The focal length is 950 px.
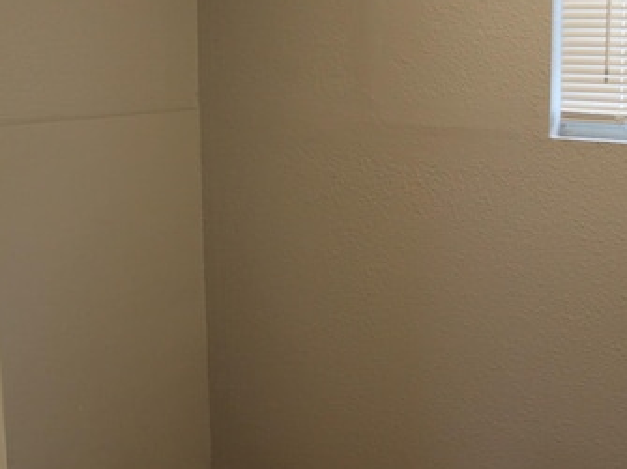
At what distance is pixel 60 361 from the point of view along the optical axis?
262cm

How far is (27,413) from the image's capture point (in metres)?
2.54

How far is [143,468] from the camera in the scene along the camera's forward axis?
2.93 meters

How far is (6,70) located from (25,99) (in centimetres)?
9

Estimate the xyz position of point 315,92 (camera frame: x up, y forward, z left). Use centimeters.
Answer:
(41, 273, -1)

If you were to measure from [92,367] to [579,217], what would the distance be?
1.40m

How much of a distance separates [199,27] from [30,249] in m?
0.90

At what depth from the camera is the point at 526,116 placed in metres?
2.37

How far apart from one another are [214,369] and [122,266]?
532mm

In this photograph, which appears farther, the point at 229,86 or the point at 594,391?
the point at 229,86

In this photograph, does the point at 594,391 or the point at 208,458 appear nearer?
the point at 594,391

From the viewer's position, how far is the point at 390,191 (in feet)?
8.65

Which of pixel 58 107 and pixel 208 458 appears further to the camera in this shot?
pixel 208 458

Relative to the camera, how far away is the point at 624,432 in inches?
92.7

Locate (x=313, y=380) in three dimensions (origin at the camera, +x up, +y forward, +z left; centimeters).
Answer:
(-44, 288, 0)

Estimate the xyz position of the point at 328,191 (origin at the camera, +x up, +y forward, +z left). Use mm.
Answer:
(126, 2751, -44)

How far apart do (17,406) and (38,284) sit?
1.05 feet

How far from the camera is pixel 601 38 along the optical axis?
228 centimetres

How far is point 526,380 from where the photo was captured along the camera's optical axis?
248cm

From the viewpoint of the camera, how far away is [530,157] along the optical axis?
2380 mm

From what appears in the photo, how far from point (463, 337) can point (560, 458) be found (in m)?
0.40
